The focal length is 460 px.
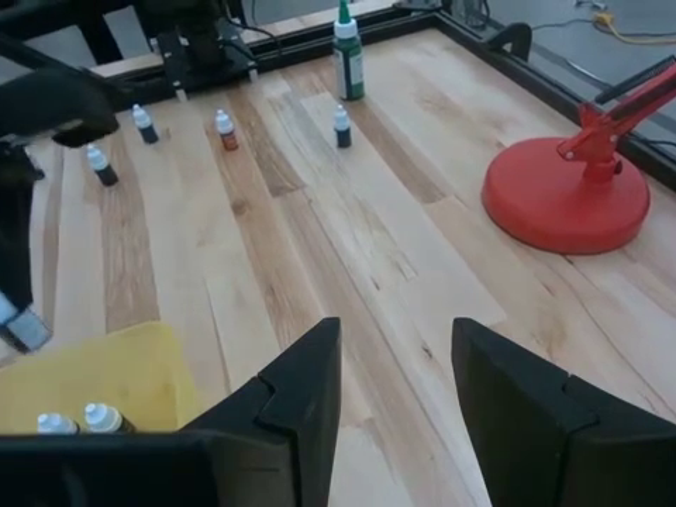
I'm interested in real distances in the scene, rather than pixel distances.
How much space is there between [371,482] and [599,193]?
315mm

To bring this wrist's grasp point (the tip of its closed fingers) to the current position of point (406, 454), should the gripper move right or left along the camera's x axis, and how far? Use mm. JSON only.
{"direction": "right", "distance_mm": 30}

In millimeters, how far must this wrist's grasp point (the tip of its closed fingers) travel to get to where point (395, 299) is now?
277

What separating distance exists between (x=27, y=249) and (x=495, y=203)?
364 millimetres

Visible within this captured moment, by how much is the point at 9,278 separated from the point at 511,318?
33.6 cm

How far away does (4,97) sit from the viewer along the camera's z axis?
235 millimetres

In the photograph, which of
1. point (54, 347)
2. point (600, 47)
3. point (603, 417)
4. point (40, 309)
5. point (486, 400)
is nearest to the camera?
point (603, 417)

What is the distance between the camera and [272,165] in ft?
1.745

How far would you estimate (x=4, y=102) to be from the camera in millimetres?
235

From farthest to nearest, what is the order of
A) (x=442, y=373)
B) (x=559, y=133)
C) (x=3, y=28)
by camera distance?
(x=3, y=28) > (x=559, y=133) > (x=442, y=373)

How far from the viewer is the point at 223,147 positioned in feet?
1.864

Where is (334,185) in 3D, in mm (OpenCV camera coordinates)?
(-3, -74, 495)

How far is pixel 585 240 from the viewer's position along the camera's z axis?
0.384m

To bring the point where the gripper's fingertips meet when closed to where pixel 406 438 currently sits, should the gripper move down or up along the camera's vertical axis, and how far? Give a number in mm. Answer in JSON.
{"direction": "down", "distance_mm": 105}

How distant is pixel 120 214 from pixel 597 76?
8.351 feet

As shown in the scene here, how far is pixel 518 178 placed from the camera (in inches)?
16.93

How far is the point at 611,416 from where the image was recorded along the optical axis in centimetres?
6.0

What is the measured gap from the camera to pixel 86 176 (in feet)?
1.826

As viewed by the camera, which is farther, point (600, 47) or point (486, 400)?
point (600, 47)

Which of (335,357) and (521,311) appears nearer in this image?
(335,357)

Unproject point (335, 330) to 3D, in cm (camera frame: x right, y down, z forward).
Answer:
(0.0, 1.6, 9.7)

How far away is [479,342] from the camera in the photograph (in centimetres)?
8.8

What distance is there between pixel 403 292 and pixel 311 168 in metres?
0.203

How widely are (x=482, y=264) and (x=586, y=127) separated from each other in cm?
14.6

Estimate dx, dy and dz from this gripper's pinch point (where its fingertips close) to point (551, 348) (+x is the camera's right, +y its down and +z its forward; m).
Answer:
(0.145, 0.052, 0.227)

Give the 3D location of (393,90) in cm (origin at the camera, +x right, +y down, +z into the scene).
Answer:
(7.6, -22.1, 62.0)

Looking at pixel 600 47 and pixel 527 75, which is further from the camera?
pixel 600 47
